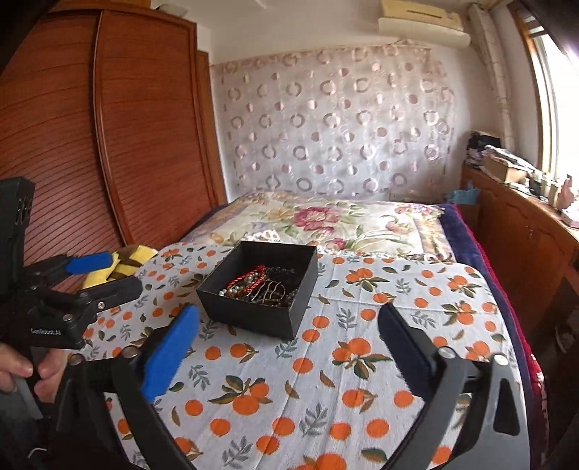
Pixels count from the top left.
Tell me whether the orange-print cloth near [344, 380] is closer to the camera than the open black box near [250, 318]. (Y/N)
Y

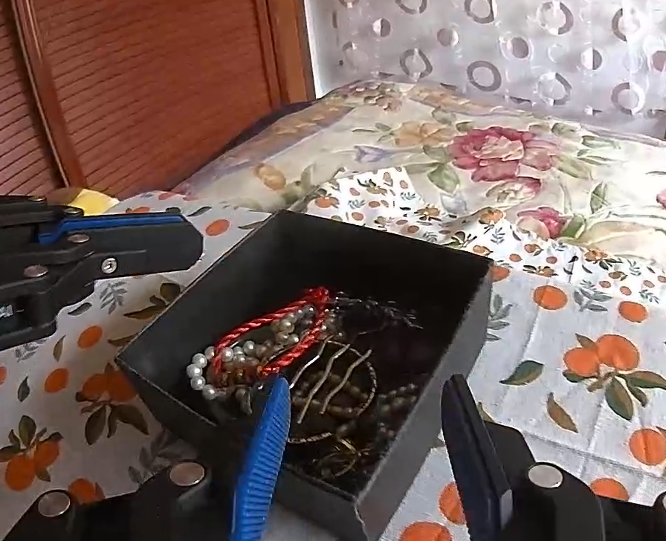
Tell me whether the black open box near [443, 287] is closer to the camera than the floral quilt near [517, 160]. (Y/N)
Y

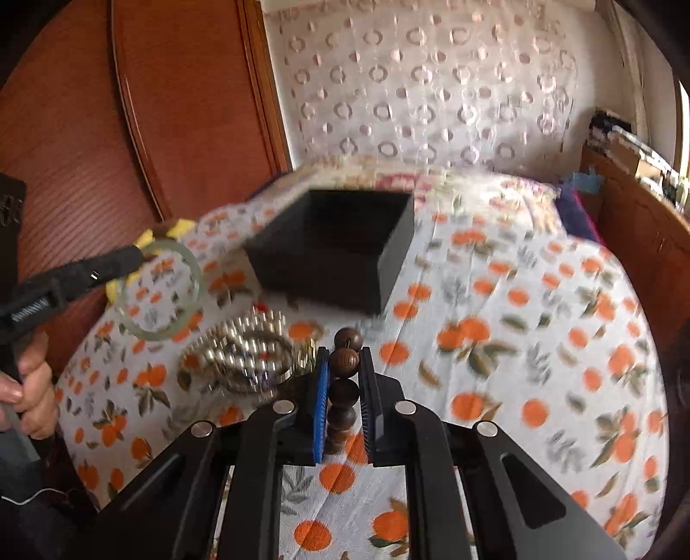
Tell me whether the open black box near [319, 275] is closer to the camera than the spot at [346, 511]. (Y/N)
N

